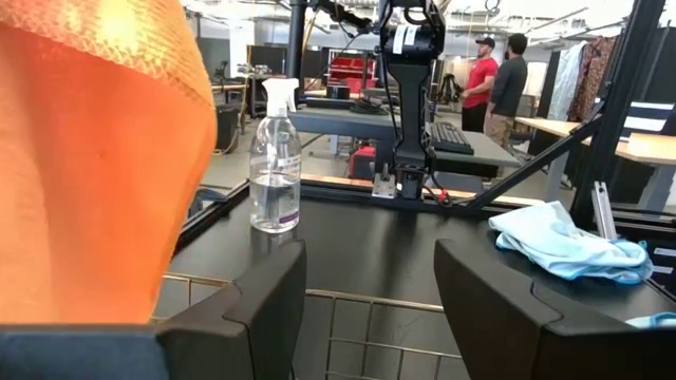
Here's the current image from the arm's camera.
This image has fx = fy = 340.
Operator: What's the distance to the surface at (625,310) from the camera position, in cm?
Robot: Looks like 45.0 cm.
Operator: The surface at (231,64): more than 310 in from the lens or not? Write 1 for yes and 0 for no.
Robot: 0
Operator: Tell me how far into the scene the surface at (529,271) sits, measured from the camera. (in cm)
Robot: Depth: 53.4 cm.
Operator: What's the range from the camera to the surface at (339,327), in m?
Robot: Its depth is about 0.374 m.
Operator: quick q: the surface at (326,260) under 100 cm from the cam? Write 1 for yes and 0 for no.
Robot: 1
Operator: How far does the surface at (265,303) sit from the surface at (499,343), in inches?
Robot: Around 1.9 in, point to point.
